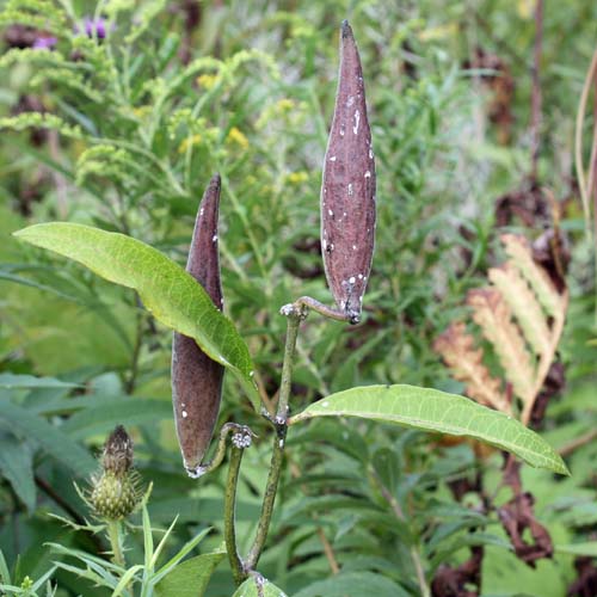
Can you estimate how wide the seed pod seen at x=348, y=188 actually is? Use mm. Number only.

19

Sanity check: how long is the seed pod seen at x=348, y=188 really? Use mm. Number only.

104

